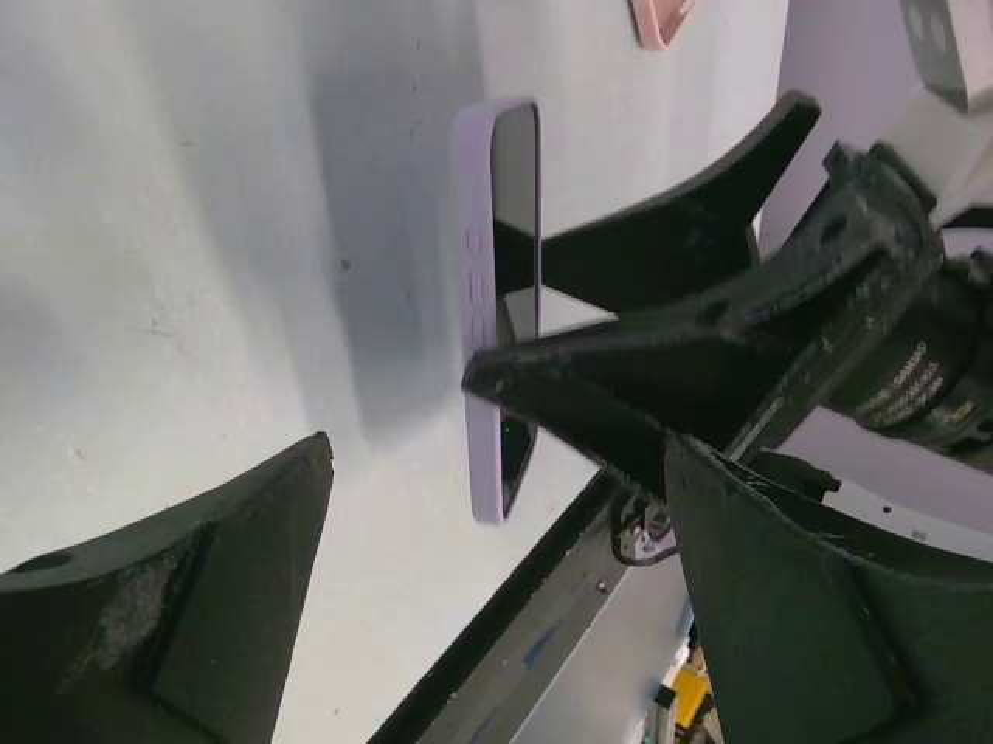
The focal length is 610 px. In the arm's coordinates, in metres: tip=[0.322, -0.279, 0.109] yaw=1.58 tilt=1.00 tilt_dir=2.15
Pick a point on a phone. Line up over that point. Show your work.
Phone: pixel (494, 132)
Going straight down, the gripper lands at: (264, 359)
Offset right in the image ~ 0.039 m
Offset up in the image ~ 0.071 m
Image right, in the arm's axes = (cos(yaw), sin(yaw)) = (cos(1.58), sin(1.58)) = (-0.009, 1.000)
Image up, in the arm's axes = (-sin(yaw), cos(yaw)) = (-1.000, -0.009)
Move = offset right * image right + offset up * image up = 0.039 * (-0.009, 1.000) + 0.071 * (-1.000, -0.009) = (-0.071, 0.038) m
Goal = tip + move = (0.322, -0.279) + (-0.071, 0.038) = (0.251, -0.241) m
Length of the move = sqrt((-0.071)**2 + 0.038**2) = 0.081 m
Lined up to begin with (within 0.02 m)? 0.081 >= 0.02, so no
